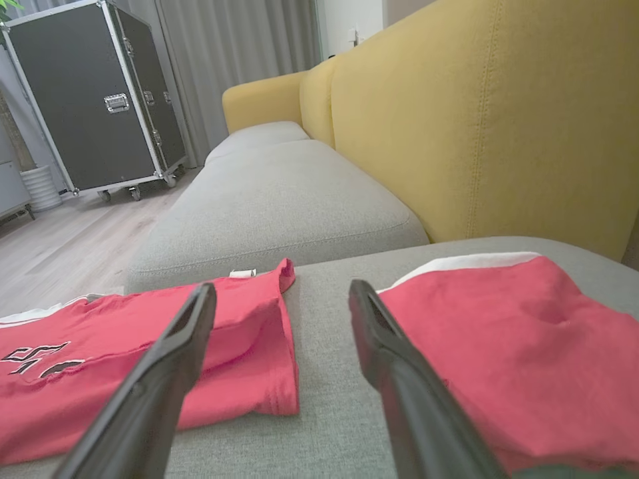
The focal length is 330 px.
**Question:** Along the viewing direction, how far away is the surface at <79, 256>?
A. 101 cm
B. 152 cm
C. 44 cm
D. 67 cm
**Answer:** B

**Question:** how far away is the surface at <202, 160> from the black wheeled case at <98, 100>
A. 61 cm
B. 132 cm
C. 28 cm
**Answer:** B

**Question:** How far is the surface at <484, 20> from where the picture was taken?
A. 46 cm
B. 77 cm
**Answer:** A

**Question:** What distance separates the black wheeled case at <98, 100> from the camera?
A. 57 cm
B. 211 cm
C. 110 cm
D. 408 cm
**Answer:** B

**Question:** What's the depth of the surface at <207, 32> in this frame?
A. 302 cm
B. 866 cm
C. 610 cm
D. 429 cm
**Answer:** A

